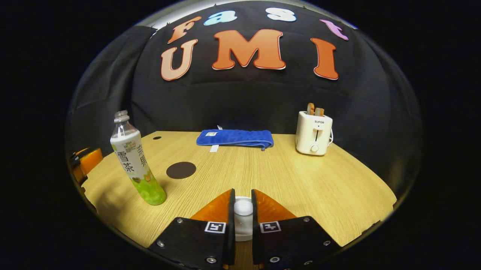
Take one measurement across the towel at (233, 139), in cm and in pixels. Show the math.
True size: about 36.7 cm
Edge pixels: (197, 139), (273, 140)
Size in the image = sqrt((273 - 197)^2 + (140 - 139)^2) = 76 px
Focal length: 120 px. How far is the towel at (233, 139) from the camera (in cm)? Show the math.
Depth = focal length * true size / size in the image = 120 * 36.7 / 76 = 57.9 cm
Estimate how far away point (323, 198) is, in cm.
20.2
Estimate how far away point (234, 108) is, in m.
0.647
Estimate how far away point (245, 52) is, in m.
0.496
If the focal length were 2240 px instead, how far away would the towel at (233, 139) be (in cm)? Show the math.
Depth = focal length * true size / size in the image = 2240 * 36.7 / 76 = 1081.7 cm
